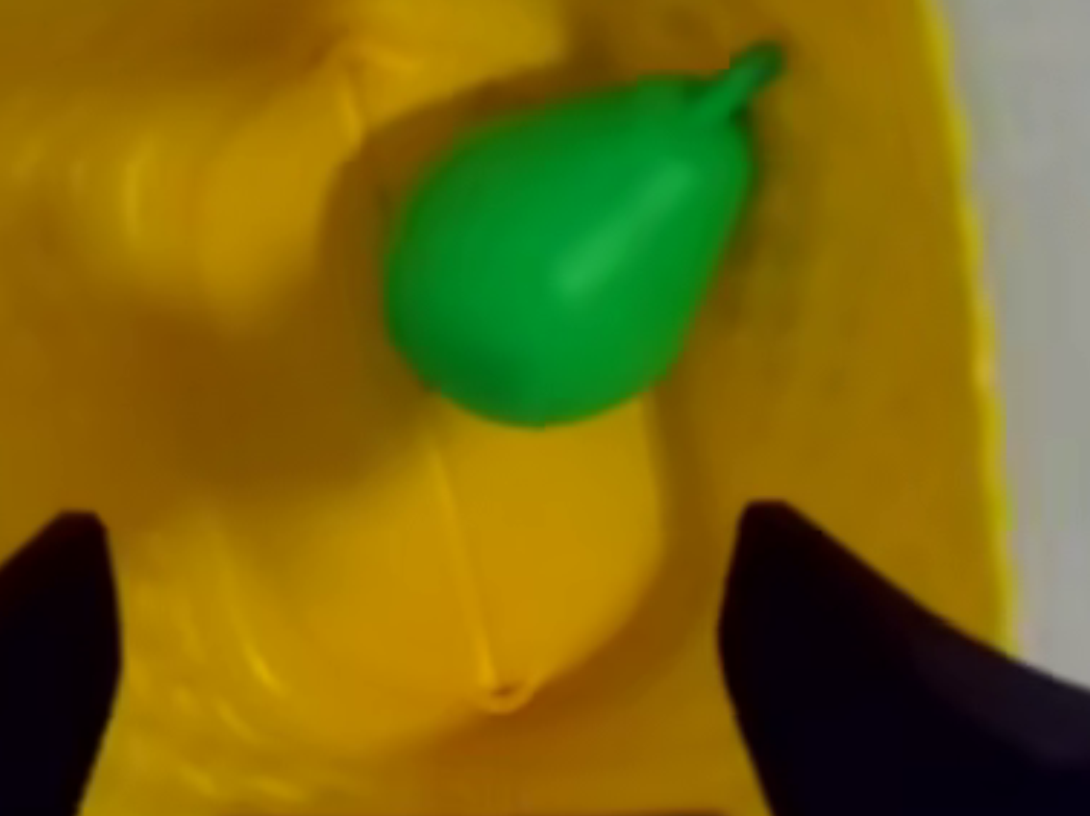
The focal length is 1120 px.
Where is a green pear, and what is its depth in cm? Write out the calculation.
Position in the image: (569, 255)
Edge pixels: (385, 309), (742, 212)
Size in the image = sqrt((742 - 385)^2 + (309 - 212)^2) = 370 px
Physical size ≈ 6.9 cm
Distance from the camera = focal length * physical size / size in the image = 1120 * 6.9 / 370 = 20.9 cm
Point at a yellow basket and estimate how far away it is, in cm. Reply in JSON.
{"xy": [880, 226], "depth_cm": 17.5}
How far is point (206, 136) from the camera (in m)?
0.249
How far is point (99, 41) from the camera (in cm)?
21.0
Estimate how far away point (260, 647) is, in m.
0.267
